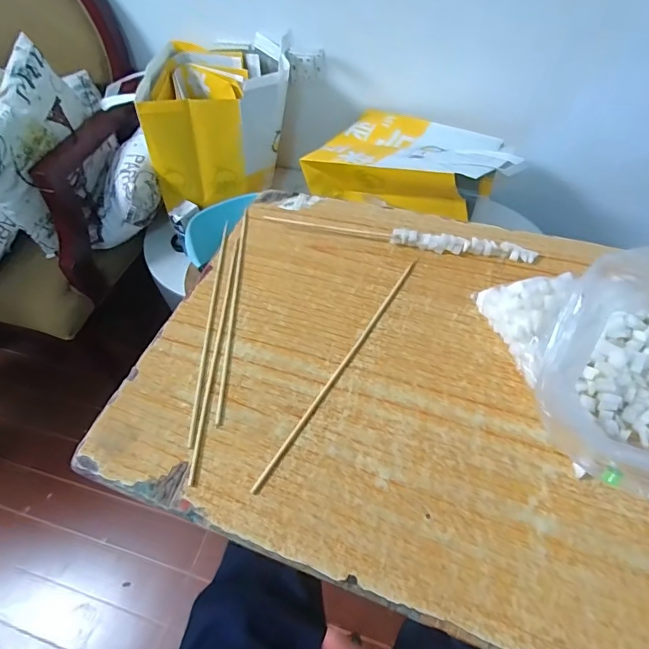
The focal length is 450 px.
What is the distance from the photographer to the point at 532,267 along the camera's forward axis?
1.576 ft

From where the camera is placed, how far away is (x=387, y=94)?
1.10 m

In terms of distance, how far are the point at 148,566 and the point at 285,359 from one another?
3.009ft

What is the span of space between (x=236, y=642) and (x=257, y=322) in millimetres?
350

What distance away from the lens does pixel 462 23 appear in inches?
38.26

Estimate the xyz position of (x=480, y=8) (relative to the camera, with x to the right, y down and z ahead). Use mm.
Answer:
(328, -665, 945)

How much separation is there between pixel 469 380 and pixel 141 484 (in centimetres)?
29.7

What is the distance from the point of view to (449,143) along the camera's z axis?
3.204 ft

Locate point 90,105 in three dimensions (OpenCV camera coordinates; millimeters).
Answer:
(-614, -575, 1173)

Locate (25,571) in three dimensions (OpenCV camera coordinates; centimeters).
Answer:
(-72.3, 59.7, 108.2)

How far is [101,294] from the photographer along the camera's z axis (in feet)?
3.56

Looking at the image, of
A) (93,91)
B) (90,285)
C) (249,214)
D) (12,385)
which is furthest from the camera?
(12,385)

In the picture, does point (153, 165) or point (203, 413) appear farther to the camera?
point (153, 165)

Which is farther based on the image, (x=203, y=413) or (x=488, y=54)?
(x=488, y=54)

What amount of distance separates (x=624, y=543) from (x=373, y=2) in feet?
3.73

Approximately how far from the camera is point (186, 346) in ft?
1.50

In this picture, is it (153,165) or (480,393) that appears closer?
(480,393)

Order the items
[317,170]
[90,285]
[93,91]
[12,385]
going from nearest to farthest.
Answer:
[317,170], [90,285], [93,91], [12,385]

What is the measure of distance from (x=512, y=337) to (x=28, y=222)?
101.0 cm

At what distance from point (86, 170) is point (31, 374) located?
2.874ft

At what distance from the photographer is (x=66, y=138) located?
0.95 metres

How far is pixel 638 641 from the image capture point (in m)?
0.29

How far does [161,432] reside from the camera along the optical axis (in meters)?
0.40
